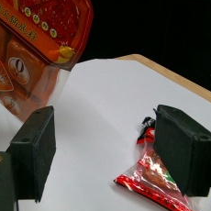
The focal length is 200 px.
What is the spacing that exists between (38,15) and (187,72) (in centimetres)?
163.5

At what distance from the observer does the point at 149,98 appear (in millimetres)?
468

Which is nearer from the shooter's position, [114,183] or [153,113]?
[114,183]

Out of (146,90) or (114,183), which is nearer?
(114,183)

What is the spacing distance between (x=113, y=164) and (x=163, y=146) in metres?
0.228

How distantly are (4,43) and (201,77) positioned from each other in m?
1.654

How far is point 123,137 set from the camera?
36.0 cm

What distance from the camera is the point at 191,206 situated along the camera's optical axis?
257 millimetres

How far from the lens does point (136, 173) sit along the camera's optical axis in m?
0.279

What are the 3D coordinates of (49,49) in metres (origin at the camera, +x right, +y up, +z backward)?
(-0.064, 0.063, -0.222)

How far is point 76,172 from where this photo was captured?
0.293 meters

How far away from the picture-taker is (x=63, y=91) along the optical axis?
1.554 feet

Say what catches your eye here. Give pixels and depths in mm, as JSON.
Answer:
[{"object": "small packet", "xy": [151, 177], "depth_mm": 275}]

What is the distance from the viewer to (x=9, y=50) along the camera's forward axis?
0.238 meters

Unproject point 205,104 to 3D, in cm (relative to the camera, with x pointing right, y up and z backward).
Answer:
(21.7, 0.1, -45.5)

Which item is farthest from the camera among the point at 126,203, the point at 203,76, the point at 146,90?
the point at 203,76

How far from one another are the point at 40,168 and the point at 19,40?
199 mm

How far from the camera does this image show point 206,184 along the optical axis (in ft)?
0.251
